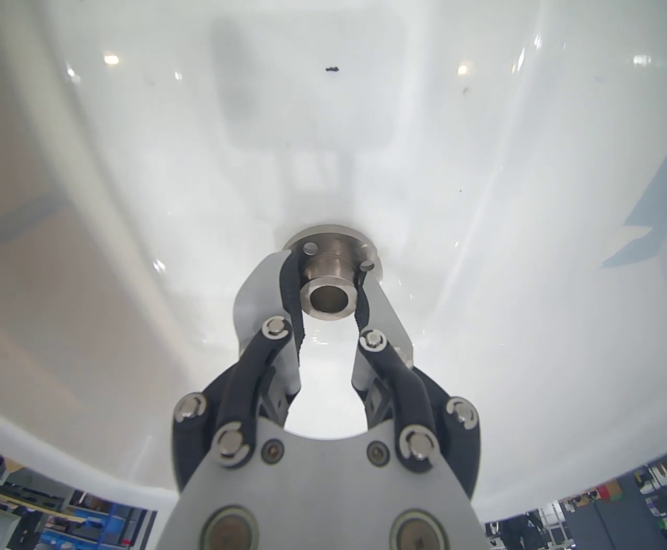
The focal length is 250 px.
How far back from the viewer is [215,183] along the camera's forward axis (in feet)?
0.362

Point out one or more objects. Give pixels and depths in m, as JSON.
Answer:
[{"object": "white tray", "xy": [155, 155], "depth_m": 0.103}, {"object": "metal flanged bushing", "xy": [329, 298], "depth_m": 0.132}]

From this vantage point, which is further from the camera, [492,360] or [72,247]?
[492,360]

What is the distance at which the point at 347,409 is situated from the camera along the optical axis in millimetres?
257

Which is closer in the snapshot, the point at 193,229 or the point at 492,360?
the point at 193,229

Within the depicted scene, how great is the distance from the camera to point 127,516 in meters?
3.638

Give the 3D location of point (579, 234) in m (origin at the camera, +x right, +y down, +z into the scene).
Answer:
(0.133, -0.023, 0.122)

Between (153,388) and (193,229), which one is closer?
(193,229)

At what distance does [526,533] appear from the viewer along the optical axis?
244.9cm

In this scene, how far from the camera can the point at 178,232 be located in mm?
126

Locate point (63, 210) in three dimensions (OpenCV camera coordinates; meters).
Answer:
(-0.127, -0.033, 0.112)

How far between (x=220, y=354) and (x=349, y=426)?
186mm

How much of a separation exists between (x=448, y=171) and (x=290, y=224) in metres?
0.075

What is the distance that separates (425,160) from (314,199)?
5.0 centimetres

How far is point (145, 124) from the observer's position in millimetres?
95

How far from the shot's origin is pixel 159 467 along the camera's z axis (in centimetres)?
13.0

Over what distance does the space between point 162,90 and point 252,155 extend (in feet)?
0.128

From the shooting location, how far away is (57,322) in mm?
106
